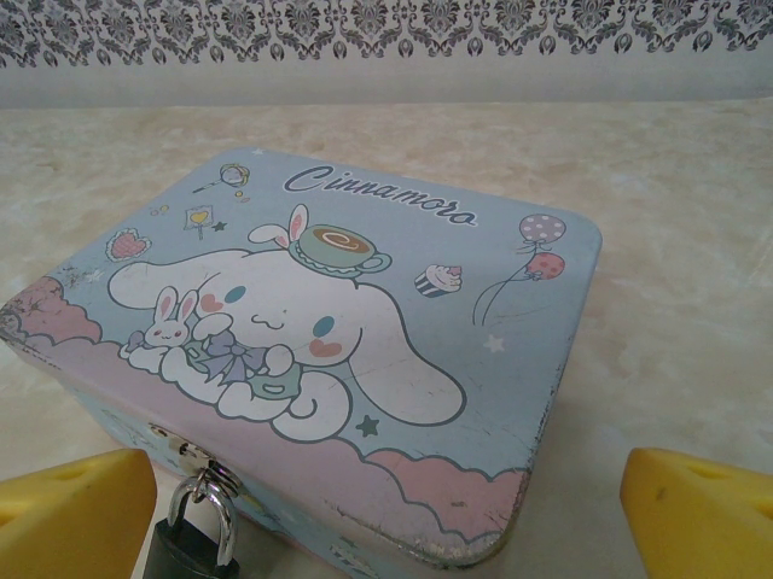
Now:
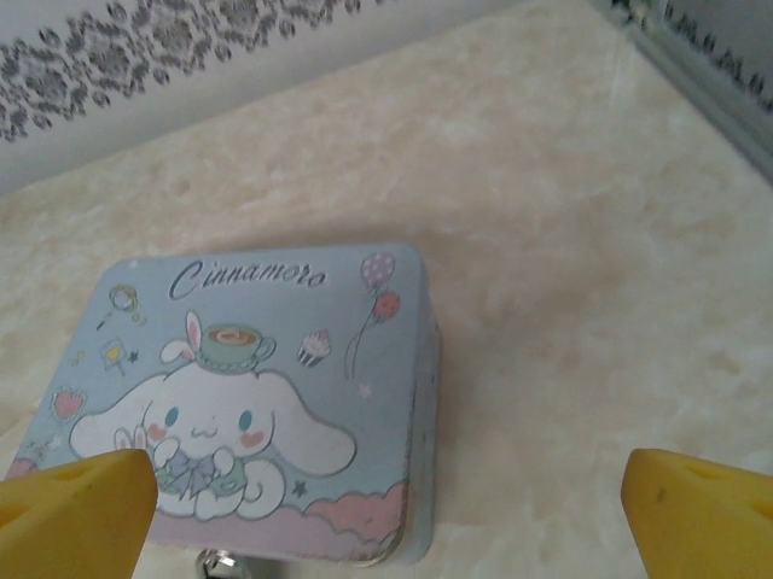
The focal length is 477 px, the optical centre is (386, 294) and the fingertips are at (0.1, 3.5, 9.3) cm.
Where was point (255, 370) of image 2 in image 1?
[356, 279]
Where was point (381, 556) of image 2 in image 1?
[467, 561]
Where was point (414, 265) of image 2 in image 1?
[591, 238]
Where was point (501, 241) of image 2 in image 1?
[654, 297]
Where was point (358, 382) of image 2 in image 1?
[487, 332]
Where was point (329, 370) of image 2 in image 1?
[451, 308]
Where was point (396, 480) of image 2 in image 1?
[514, 466]
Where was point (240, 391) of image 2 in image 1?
[329, 295]
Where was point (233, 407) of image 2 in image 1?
[314, 308]
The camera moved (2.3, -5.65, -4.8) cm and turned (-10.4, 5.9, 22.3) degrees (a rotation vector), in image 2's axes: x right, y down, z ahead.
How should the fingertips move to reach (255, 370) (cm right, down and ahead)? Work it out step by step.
In image 1: (356, 279)
Lens distortion: small
Without the rotation = (356, 279) rotated by (10.4, -5.9, -22.3) degrees = (286, 215)
Disparity in y = 215 - 370 = -155 px
Pixels from centre = 215 - 294 = -79 px
Depth = (focal length × move down - pixels from centre × move ahead) / disparity = (477 × (-5.65) - (-79) × (-4.8)) / (-155) = (-2695.05 - 379.2) / (-155) = -3074.25 / (-155) = 19.8 cm
Right of the camera = (x - centre x) × depth / focal length = (255 - 386) × 19.8 / 477 = -5.4 cm
Down from the camera = (y - centre y) × depth / focal length = (370 - 294) × 19.8 / 477 = 3.2 cm
Offset = (right, down, depth) - fingertips = (-5.4, 3.2, 19.8) - (0.1, 3.5, 9.3) = (-5.5, -0.3, 10.5) cm
Between the fingers? no
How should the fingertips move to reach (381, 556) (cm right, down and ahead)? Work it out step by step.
In image 1: (467, 561)
Lens distortion: small
Without the rotation = (467, 561) rotated by (10.4, -5.9, -22.3) degrees = (485, 419)
Disparity in y = 419 - 556 = -137 px
Pixels from centre = 419 - 294 = 125 px
Depth = (focal length × move down - pixels from centre × move ahead) / disparity = (477 × (-5.65) - 125 × (-4.8)) / (-137) = (-2695.05 - (-600)) / (-137) = -2095.05 / (-137) = 15.3 cm
Right of the camera = (x - centre x) × depth / focal length = (381 - 386) × 15.3 / 477 = -0.2 cm
Down from the camera = (y - centre y) × depth / focal length = (556 - 294) × 15.3 / 477 = 8.4 cm
Offset = (right, down, depth) - fingertips = (-0.2, 8.4, 15.3) - (0.1, 3.5, 9.3) = (-0.3, 4.9, 6.0) cm
Between the fingers? no
